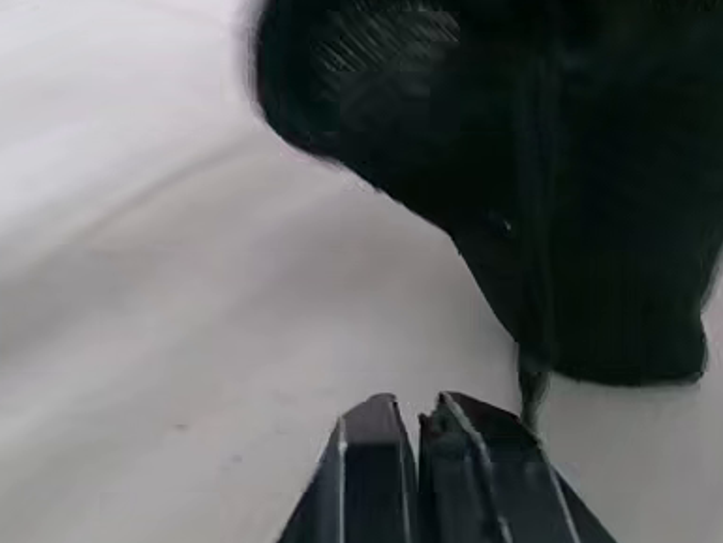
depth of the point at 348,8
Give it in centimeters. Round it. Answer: I'd estimate 12 cm.
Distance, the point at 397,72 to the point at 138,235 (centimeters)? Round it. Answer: 15 cm
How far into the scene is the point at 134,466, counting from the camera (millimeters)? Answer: Roughly 171 mm from the viewpoint.
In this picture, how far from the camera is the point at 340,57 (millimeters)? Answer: I'd say 125 mm.
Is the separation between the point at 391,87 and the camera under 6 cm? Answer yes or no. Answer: no
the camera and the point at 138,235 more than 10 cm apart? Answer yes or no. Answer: yes
